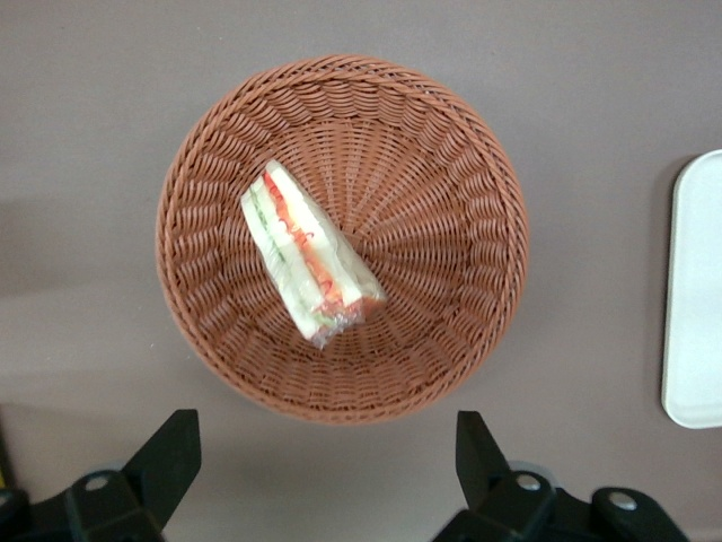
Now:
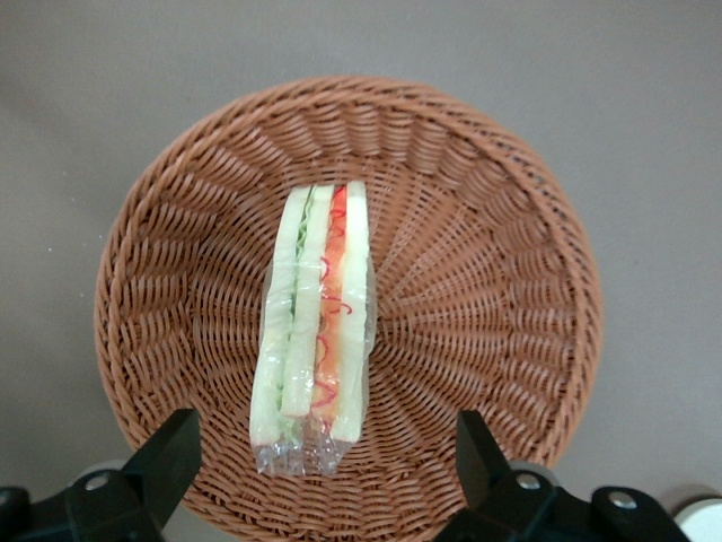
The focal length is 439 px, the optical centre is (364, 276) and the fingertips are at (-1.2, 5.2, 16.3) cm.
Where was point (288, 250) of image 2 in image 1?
[259, 231]
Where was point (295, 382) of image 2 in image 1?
[306, 292]
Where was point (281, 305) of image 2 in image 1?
[274, 261]
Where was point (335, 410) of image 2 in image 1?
[337, 287]
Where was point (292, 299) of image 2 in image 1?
[278, 253]
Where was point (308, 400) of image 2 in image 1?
[320, 295]
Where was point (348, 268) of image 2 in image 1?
[295, 212]
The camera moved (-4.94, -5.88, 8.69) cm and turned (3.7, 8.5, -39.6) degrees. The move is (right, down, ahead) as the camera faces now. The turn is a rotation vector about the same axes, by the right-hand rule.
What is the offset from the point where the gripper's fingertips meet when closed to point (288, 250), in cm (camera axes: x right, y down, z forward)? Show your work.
In image 1: (259, 231)
Lens distortion: small
Without the rotation = (259, 231) rotated by (-3.7, -8.5, 39.6) degrees = (240, 176)
Parallax in y = 176 − 250 = -74 px
Pixels from centre = 176 − 276 = -100 px
Depth = (focal length × move down − pixels from centre × move ahead) / parallax = (439 × (-5.88) − (-100) × 8.69) / (-74) = (-2581.32 − (-869)) / (-74) = -1712.32 / (-74) = 23.1 cm
Right of the camera = (x − centre x) × depth / focal length = (288 − 364) × 23.1 / 439 = -4.0 cm
Down from the camera = (y − centre y) × depth / focal length = (250 − 276) × 23.1 / 439 = -1.4 cm
From the fingertips = (right, down, depth) − fingertips = (-4.0, -1.4, 23.1) − (-1.2, 5.2, 16.3) = (-2.8, -6.6, 6.8) cm
Would the fingertips close on that exact spot? no
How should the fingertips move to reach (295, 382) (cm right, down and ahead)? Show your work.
In image 1: (306, 292)
Lens distortion: small
Without the rotation = (306, 292) rotated by (-3.7, -8.5, 39.6) degrees = (237, 255)
Parallax in y = 255 − 382 = -127 px
Pixels from centre = 255 − 276 = -21 px
Depth = (focal length × move down − pixels from centre × move ahead) / parallax = (439 × (-5.88) − (-21) × 8.69) / (-127) = (-2581.32 − (-182.49)) / (-127) = -2398.83 / (-127) = 18.9 cm
Right of the camera = (x − centre x) × depth / focal length = (295 − 364) × 18.9 / 439 = -3.0 cm
Down from the camera = (y − centre y) × depth / focal length = (382 − 276) × 18.9 / 439 = 4.6 cm
From the fingertips = (right, down, depth) − fingertips = (-3.0, 4.6, 18.9) − (-1.2, 5.2, 16.3) = (-1.8, -0.6, 2.6) cm
Would the fingertips close on that exact spot? no
